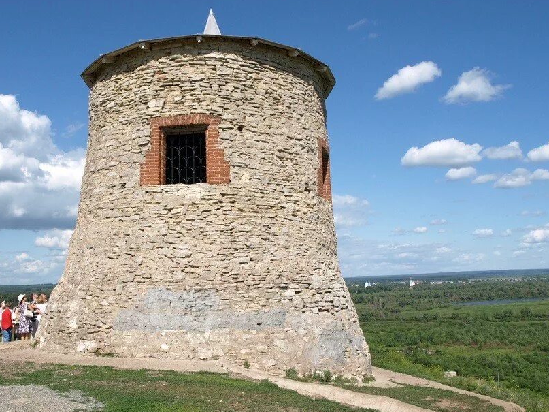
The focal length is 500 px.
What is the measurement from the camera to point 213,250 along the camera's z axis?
10.3m

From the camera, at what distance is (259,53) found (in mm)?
11356

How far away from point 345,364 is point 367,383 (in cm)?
64

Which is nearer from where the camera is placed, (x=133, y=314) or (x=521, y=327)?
(x=133, y=314)

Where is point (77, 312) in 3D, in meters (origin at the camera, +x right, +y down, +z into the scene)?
(-4.27, 2.29, 10.77)

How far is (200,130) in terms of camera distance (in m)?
11.0

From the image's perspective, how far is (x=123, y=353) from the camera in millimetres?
10034

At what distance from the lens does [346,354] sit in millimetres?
10789

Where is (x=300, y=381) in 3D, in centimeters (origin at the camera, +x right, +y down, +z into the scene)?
(50, 338, 957)

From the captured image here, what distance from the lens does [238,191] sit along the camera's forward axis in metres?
10.6

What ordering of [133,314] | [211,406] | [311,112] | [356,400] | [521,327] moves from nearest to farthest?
[211,406] → [356,400] → [133,314] → [311,112] → [521,327]

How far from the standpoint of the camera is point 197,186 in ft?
34.9

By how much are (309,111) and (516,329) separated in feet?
218

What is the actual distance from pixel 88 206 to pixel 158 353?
399cm

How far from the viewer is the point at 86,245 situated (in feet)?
37.1

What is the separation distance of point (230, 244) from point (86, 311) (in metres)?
3.46

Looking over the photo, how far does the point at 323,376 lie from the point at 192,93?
6.58 m

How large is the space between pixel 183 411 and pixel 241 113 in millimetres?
6603

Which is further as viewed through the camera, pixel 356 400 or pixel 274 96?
pixel 274 96

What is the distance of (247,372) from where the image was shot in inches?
366

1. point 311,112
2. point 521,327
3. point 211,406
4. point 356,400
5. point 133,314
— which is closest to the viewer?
point 211,406

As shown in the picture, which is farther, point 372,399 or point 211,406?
point 372,399

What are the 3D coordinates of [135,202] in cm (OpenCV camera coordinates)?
(-298, -7, 1075)
